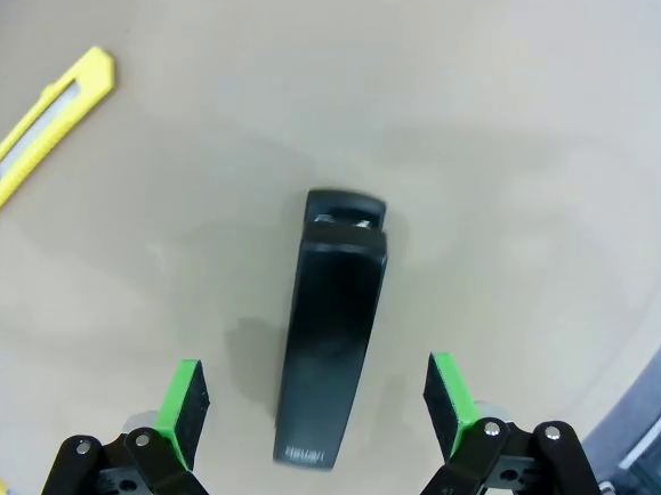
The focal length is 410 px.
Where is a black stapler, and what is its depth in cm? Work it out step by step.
Position in the image: (332, 309)
Endpoints: (289, 324), (370, 335)
Size in the image = √((370 - 289)² + (335 - 324)²) = 82 px
Physical size ≈ 2.7 cm
Depth = focal length · physical size / size in the image = 410 · 2.7 / 82 = 13.5 cm
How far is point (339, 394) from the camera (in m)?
0.144
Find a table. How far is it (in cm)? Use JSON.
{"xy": [515, 137], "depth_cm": 15.9}
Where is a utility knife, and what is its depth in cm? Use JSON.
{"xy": [30, 154], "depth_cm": 16.9}
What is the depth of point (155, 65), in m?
0.162
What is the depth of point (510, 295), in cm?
17.7
